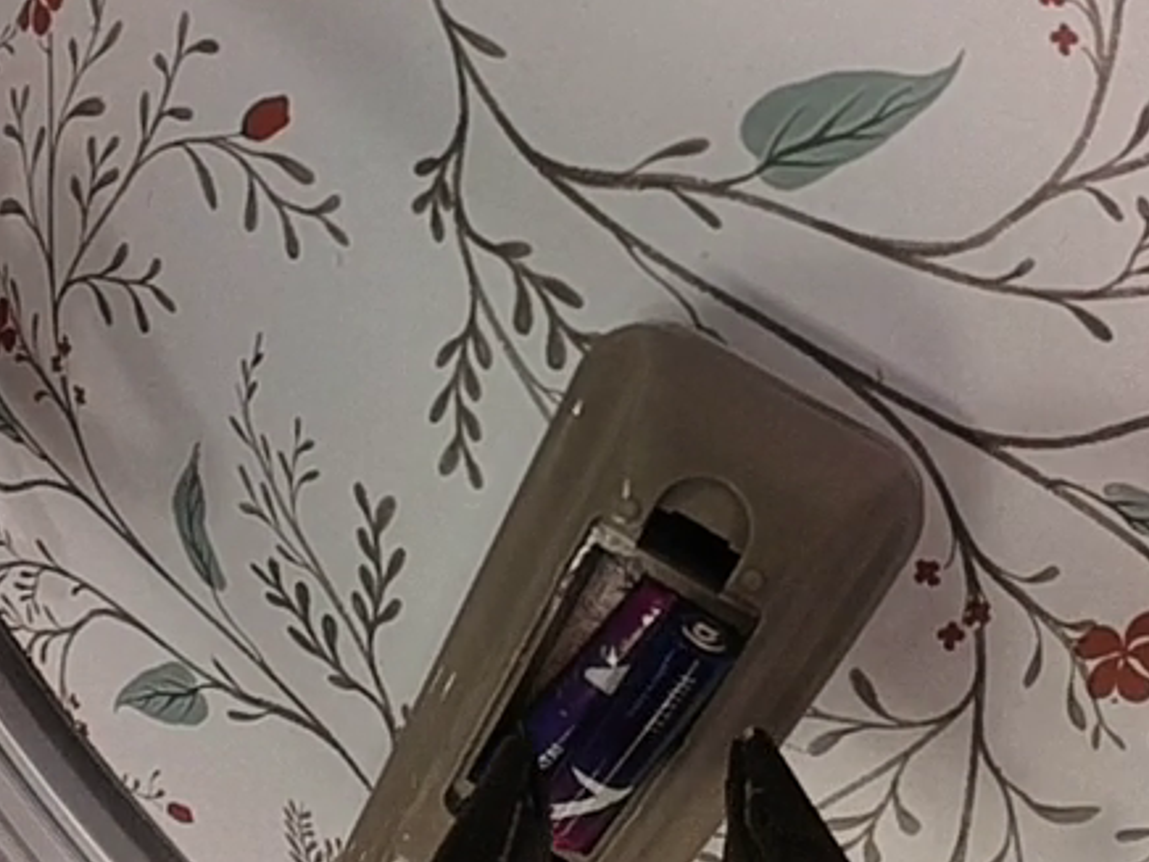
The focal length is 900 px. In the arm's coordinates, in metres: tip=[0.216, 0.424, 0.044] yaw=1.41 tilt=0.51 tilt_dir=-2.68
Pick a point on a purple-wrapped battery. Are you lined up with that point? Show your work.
Purple-wrapped battery: pixel (683, 657)
Where the gripper would land: (663, 717)
Gap right in the image ≈ 0.002 m
Gap up in the image ≈ 0.008 m
Image right, in the arm's axes = (cos(yaw), sin(yaw)) = (cos(1.41), sin(1.41)) = (0.160, 0.987)
Image up, in the arm's axes = (-sin(yaw), cos(yaw)) = (-0.987, 0.160)
Move = gap right × image right + gap up × image up = 0.002 × (0.160, 0.987) + 0.008 × (-0.987, 0.160) = (-0.008, 0.003) m
New position = tip + move = (0.216, 0.424) + (-0.008, 0.003) = (0.208, 0.427) m
Length of the move = √((-0.008)² + 0.003²) = 0.009 m
Lined up (within 0.02 m)? 0.009 < 0.02, so yes
